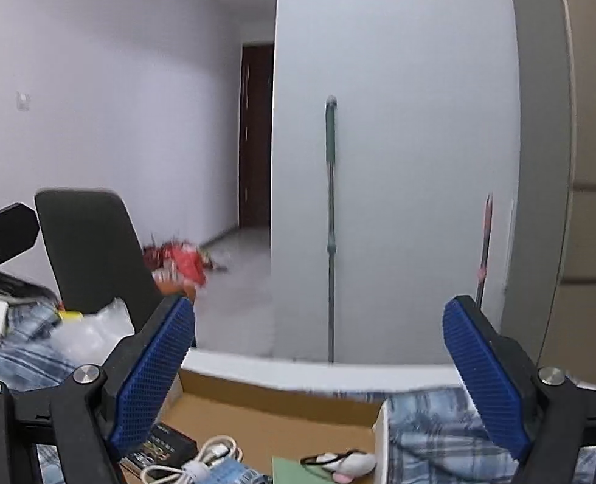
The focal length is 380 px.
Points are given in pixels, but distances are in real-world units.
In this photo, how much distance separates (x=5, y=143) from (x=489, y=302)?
7.484 feet

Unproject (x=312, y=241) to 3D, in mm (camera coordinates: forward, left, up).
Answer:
(1452, -57, 1)

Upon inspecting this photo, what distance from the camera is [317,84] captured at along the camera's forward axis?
131.3 cm

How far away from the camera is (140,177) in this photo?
8.347 feet

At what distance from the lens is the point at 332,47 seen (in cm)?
126.4

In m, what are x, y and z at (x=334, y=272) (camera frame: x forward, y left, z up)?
(1.456, -0.142, -0.118)

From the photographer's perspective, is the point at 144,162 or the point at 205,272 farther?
the point at 205,272

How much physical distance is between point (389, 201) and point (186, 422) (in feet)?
3.735

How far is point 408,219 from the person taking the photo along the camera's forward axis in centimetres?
134.5

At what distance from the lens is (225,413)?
385 millimetres

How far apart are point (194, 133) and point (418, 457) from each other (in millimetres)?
3302

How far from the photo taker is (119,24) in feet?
6.438

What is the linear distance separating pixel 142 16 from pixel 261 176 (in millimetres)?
2282

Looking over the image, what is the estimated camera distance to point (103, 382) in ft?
0.262

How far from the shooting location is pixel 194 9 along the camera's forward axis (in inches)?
110.53

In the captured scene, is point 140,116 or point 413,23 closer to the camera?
point 413,23
